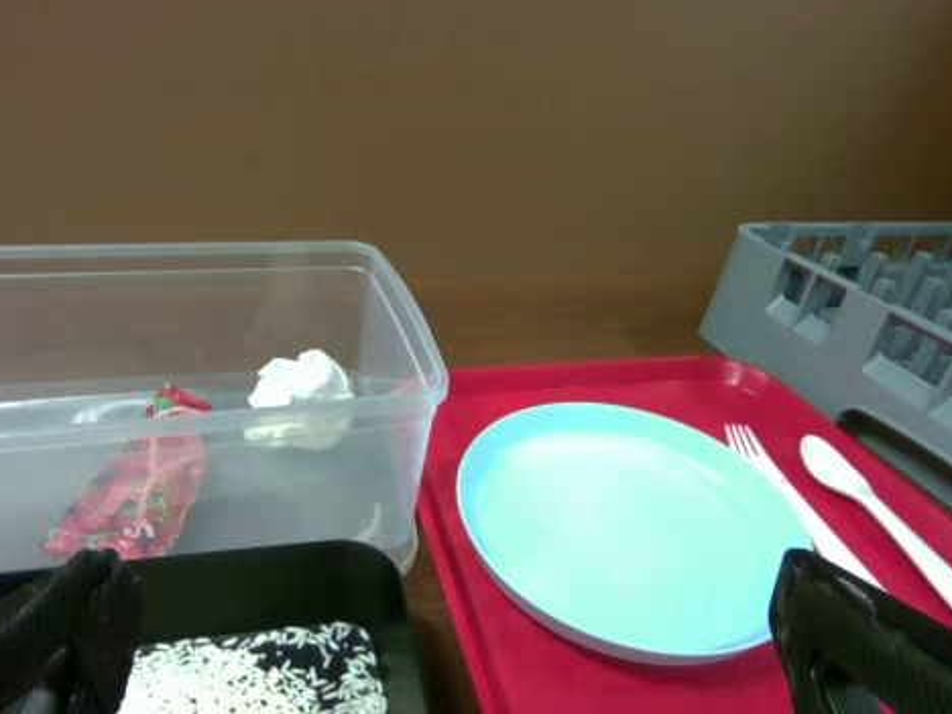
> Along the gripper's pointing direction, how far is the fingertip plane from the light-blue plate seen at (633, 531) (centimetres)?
20.4 cm
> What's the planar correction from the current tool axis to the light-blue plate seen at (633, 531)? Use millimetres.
right by 95 mm and down by 171 mm
